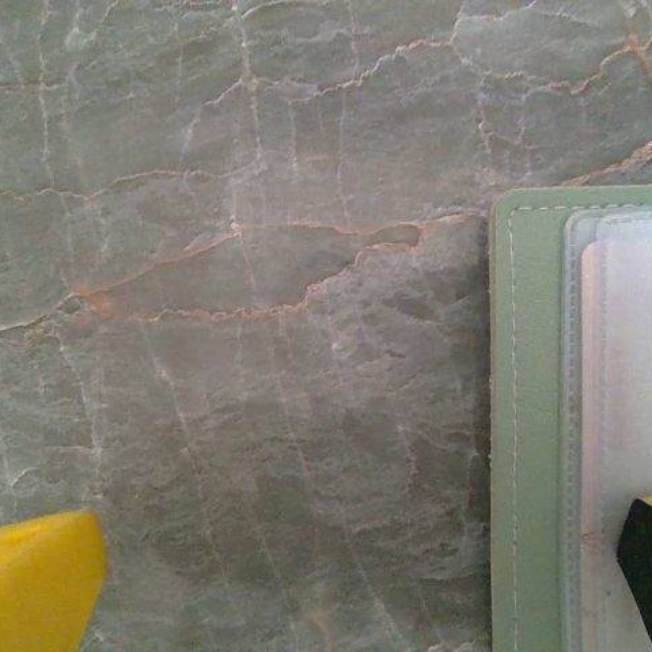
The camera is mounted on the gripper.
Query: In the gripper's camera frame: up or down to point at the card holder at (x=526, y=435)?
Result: Up.
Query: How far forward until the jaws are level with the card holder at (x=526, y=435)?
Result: 9 mm.
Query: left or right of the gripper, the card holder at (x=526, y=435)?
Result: Right.
